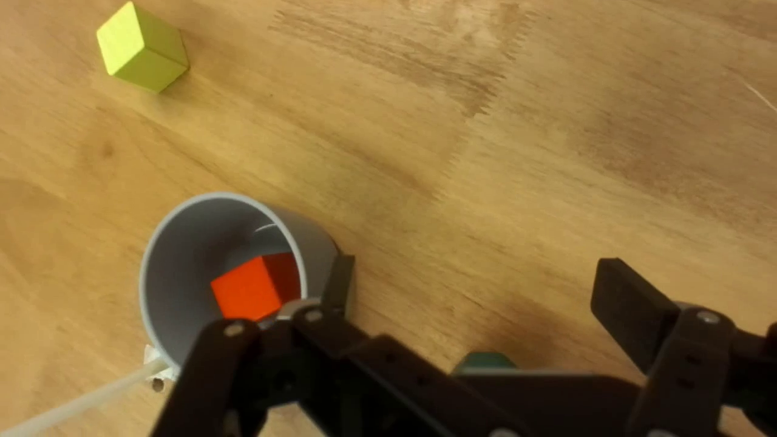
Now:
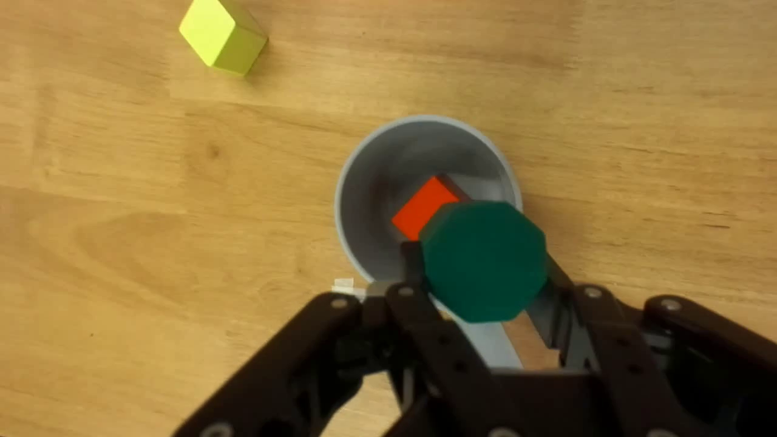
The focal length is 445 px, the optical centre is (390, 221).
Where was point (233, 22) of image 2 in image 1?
[142, 43]
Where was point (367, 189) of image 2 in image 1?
[203, 243]
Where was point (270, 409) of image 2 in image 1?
on the gripper
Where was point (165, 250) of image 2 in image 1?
[34, 226]
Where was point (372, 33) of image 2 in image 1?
[278, 97]
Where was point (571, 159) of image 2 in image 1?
[411, 286]
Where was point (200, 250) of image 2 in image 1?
[64, 238]
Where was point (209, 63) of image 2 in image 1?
[110, 72]
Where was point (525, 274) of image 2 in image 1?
moved
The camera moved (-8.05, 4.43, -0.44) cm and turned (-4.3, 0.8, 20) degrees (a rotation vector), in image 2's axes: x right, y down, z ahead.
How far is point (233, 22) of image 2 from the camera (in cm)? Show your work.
Same point in image 1: (142, 43)
Lens distortion: small
Corrected for the turn = (142, 43) rotated by (4.3, -0.8, -20) degrees = (74, 104)
Parallax in x = 74 - 233 = -159 px
Pixels from centre = 74 - 390 = -316 px
Depth = (focal length * move right - pixels from centre * move ahead) / parallax = (445 * (-8.05) - (-316) * (-0.44)) / (-159) = (-3582.25 - 139.04) / (-159) = -3721.29 / (-159) = 23.4 cm
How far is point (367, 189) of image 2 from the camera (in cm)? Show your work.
Same point in image 1: (203, 243)
Lens distortion: small
Corrected for the turn = (203, 243) rotated by (4.3, -0.8, -20) degrees = (210, 274)
Parallax in x = 210 - 367 = -157 px
Pixels from centre = 210 - 390 = -180 px
Depth = (focal length * move right - pixels from centre * move ahead) / parallax = (445 * (-8.05) - (-180) * (-0.44)) / (-157) = (-3582.25 - 79.2) / (-157) = -3661.45 / (-157) = 23.3 cm
